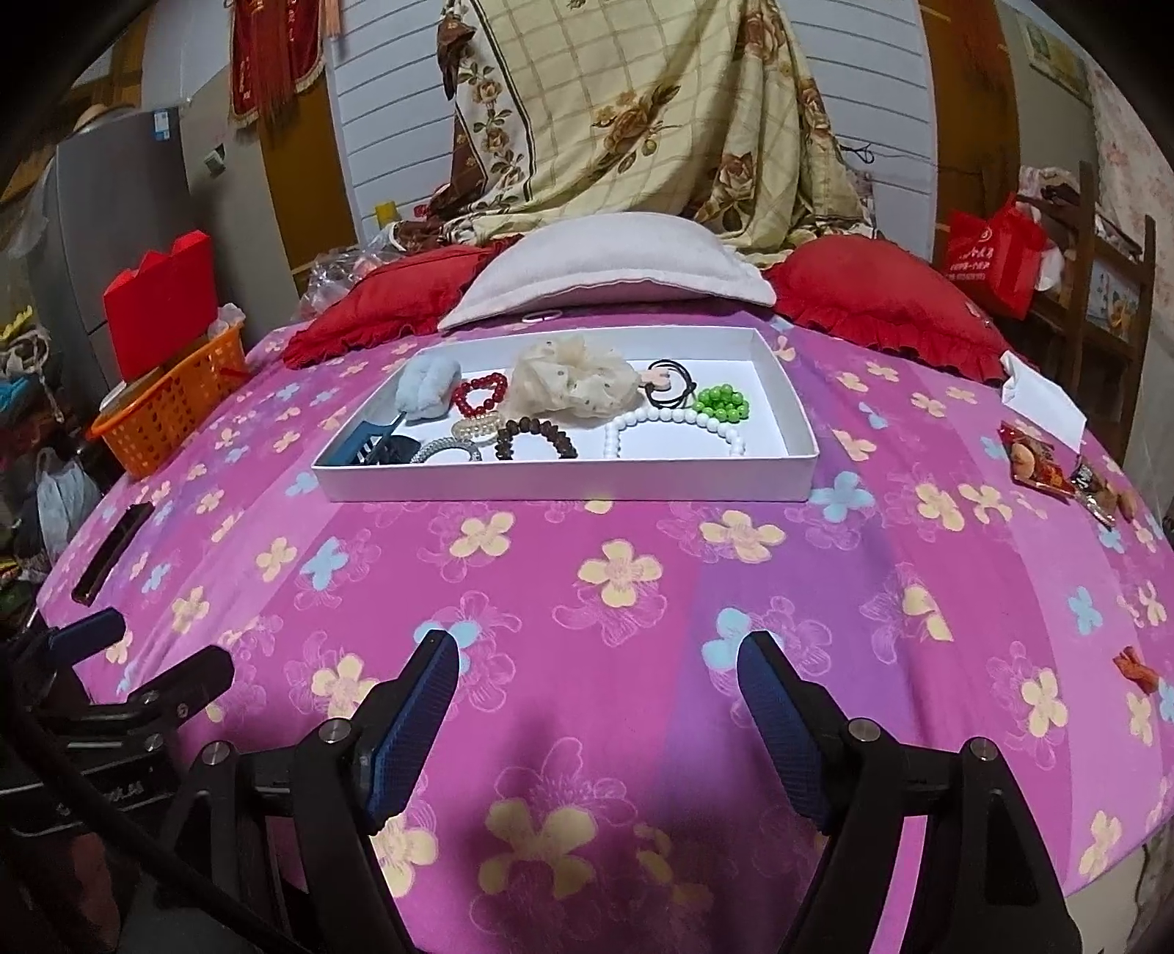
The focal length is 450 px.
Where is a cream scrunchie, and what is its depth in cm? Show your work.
Pixel: (573, 382)
Endpoints: (510, 377), (640, 377)
Size in pixels = 640 - 510 = 130 px
True size ≈ 9.9 cm
Depth = focal length · true size / size in pixels = 450 · 9.9 / 130 = 34.3 cm
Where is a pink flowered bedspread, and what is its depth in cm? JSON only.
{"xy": [588, 588], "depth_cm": 22.1}
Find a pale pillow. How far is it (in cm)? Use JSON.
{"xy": [610, 268], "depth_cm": 48.9}
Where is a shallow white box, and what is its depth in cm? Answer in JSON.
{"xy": [566, 481], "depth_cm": 26.1}
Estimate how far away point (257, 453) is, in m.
0.392
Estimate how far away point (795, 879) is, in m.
0.109
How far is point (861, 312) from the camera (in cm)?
42.3
